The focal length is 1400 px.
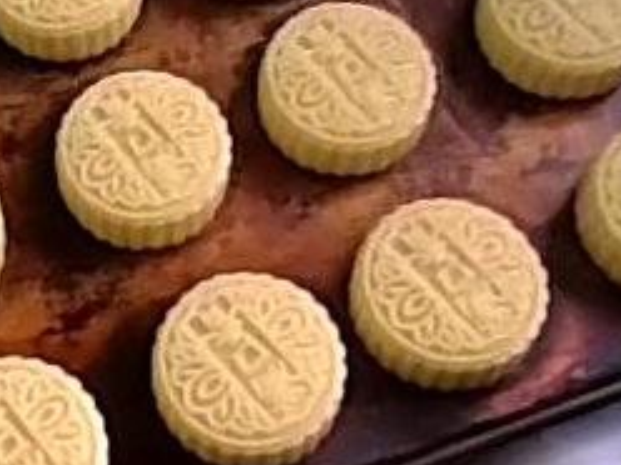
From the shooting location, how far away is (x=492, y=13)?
577 mm

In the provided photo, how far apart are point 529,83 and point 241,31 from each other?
117mm

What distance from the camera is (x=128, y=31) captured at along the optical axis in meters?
0.584

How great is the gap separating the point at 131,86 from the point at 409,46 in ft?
0.363

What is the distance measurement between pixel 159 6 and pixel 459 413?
0.678 feet

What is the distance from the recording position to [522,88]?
0.586 m

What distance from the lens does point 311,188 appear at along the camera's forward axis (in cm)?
56.3

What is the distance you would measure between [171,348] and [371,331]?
0.072 meters

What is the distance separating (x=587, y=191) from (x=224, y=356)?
0.506ft

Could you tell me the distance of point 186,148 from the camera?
53.2 cm

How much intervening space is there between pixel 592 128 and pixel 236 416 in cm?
19.5

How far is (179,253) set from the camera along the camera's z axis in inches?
21.47

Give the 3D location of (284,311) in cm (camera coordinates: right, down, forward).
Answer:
(-1.0, 2.8, 50.8)

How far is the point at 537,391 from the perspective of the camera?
1.762ft

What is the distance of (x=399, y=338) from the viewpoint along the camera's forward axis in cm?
51.3

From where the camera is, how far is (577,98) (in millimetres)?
586

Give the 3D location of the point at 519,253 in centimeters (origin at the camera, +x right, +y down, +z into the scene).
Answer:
(7.3, 0.7, 52.8)

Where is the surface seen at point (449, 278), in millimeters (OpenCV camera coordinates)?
(48, 16, 518)
